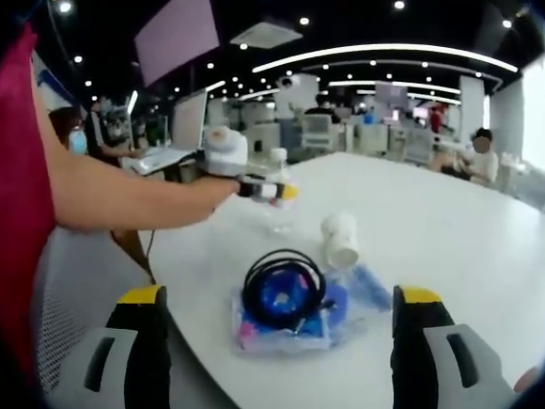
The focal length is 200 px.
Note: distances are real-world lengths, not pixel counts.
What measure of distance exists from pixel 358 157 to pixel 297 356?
1.134 meters

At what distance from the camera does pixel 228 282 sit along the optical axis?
12.16 inches

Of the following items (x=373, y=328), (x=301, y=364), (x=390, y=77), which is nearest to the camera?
(x=301, y=364)

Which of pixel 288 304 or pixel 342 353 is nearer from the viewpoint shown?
pixel 342 353

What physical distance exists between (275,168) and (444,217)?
49.5 cm

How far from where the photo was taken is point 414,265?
0.944ft

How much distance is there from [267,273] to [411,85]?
21.314 ft

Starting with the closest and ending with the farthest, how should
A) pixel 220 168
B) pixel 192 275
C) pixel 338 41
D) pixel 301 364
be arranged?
1. pixel 301 364
2. pixel 220 168
3. pixel 192 275
4. pixel 338 41

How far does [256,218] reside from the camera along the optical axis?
502 millimetres

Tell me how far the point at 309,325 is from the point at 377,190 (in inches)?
21.84

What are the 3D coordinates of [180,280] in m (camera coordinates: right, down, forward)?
(-0.163, 0.135, 0.310)

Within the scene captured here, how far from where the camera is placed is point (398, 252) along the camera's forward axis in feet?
1.079

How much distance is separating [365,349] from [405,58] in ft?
18.563

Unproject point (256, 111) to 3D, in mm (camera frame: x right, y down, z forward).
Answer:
(-462, -2559, 5067)

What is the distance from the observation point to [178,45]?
53.8cm

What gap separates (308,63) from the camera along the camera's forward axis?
4.545 meters

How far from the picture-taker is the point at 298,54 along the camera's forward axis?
3.724m

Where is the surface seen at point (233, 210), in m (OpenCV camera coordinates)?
(-0.110, 0.016, 0.555)

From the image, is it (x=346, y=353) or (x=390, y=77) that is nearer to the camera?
(x=346, y=353)

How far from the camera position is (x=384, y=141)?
10.234 feet

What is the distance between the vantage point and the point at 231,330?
0.733 ft

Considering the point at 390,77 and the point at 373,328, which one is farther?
the point at 390,77

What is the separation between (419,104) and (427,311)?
21.390ft
